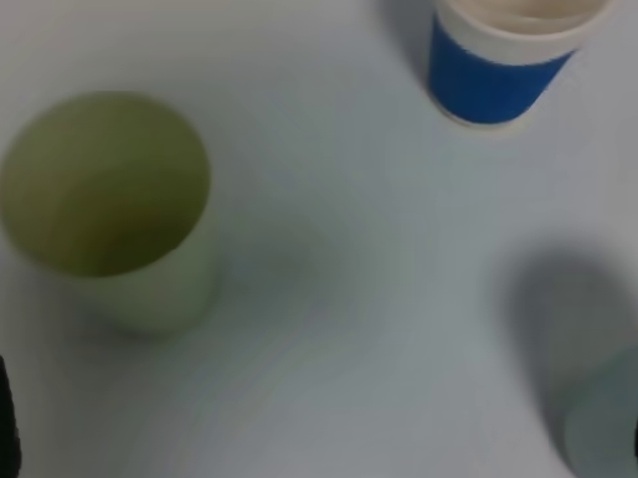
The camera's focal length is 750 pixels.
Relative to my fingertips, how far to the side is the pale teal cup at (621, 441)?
right: 10.3 centimetres

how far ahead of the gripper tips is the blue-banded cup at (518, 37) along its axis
about 20.7 centimetres

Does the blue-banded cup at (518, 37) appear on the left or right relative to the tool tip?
right

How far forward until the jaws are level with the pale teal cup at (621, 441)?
about 11.3 centimetres

